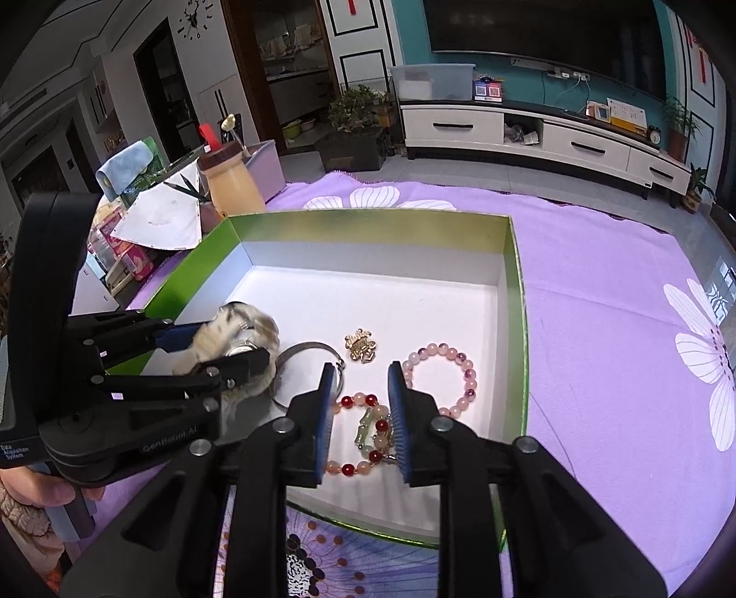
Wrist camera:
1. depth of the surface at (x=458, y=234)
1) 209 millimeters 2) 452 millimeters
1
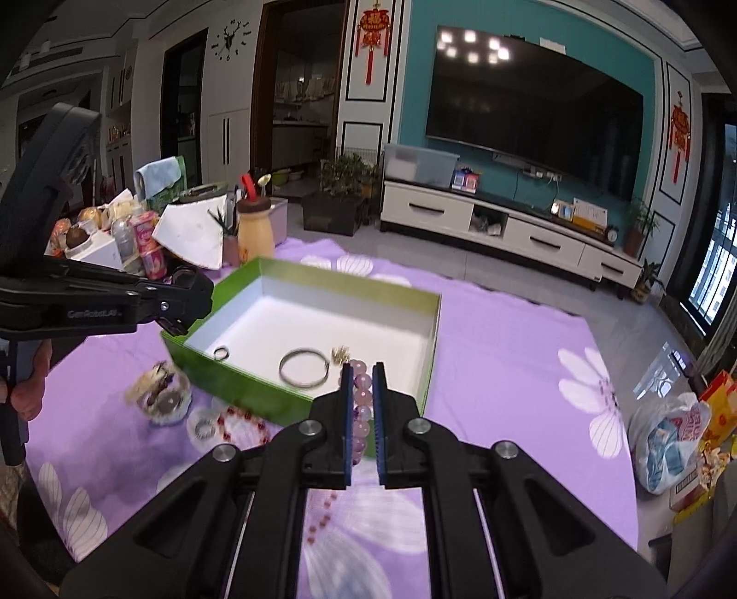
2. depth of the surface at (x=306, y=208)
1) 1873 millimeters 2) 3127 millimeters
1
